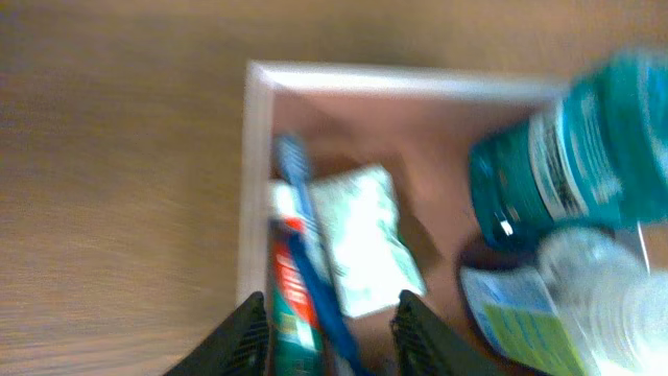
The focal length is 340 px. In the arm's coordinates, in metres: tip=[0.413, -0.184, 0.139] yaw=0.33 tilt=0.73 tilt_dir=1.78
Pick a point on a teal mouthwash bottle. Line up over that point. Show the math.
Teal mouthwash bottle: pixel (571, 168)
Where the gripper would land: (311, 293)
Gap right in the image ≈ 0.120 m
Gap up in the image ≈ 0.061 m
Image right, in the arm's axes = (cos(yaw), sin(yaw)) = (cos(0.33), sin(0.33)) = (0.946, 0.324)
Image up, in the arm's axes = (-sin(yaw), cos(yaw)) = (-0.324, 0.946)
Move = gap right · image right + gap up · image up = 0.120 · (0.946, 0.324) + 0.061 · (-0.324, 0.946) = (0.094, 0.097) m
New position = tip + move = (0.413, -0.184) + (0.094, 0.097) = (0.507, -0.087) m
Length of the move = √(0.094² + 0.097²) = 0.135 m
Lined up already (within 0.02 m)? 0.135 ≥ 0.02, so no
